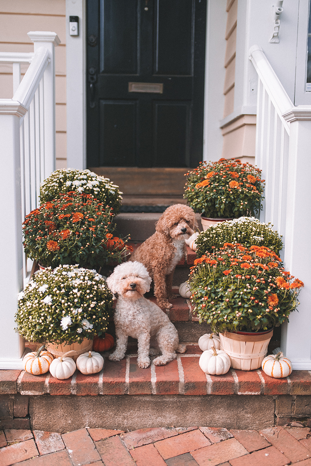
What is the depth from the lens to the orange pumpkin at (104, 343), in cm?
241.6
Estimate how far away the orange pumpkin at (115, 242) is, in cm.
262.3
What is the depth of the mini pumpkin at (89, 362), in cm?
214.1
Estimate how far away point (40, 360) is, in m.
2.160
